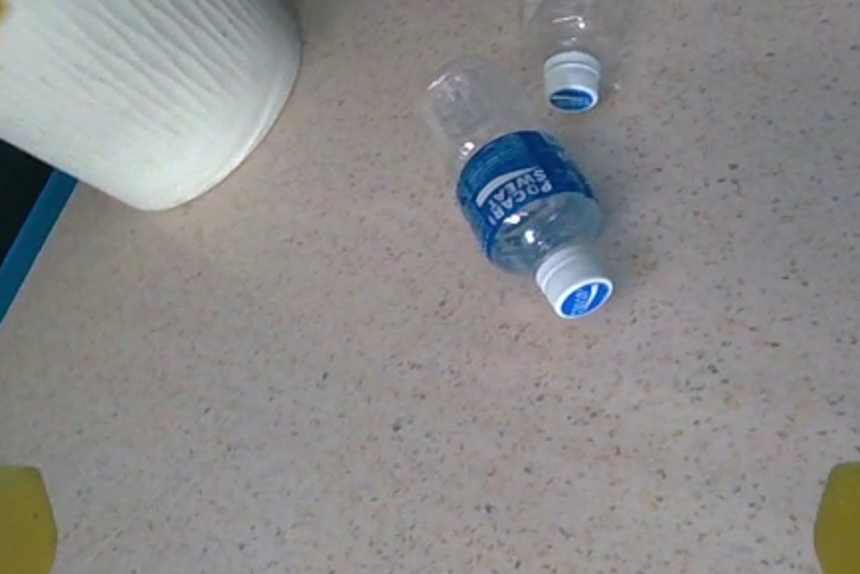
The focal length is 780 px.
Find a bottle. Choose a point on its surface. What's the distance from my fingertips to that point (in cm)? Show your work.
Where the fingertips would meet: at (431, 503), depth ~ 9.3 cm
Bottle: at (528, 206), depth ~ 36.8 cm
Ahead = object depth - fingertip depth = 36.8 - 9.3 = 27.5 cm
Right of the fingertips ~ 5.0 cm
Down from the fingertips ~ -3.9 cm
Total distance = sqrt(ahead**2 + right**2 + down**2) = sqrt(27.5**2 + 5.0**2 + (-3.9)**2) = 28.2 cm
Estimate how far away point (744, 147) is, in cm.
39.0
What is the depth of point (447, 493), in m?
0.383
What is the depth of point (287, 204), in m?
0.556
